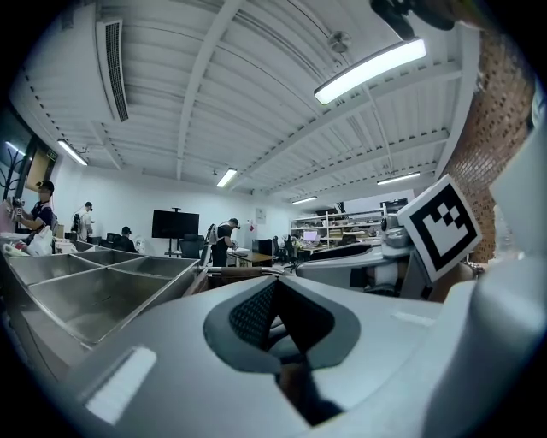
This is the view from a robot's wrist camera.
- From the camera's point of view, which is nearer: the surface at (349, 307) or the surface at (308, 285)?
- the surface at (349, 307)
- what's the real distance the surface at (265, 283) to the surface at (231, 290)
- 2.6 cm
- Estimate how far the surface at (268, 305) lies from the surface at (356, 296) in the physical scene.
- 6.6 cm
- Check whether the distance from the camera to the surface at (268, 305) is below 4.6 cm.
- no
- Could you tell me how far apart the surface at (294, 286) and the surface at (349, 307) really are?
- 4.2 cm
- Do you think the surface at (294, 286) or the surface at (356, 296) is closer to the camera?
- the surface at (356, 296)
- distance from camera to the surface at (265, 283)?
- 9.1 cm
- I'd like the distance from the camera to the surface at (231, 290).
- 7.7 cm
